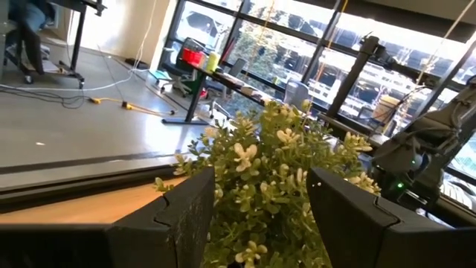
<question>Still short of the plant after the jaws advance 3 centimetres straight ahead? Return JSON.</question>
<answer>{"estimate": true}</answer>
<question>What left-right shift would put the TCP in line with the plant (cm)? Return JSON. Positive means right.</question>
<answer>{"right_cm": 0.7}</answer>
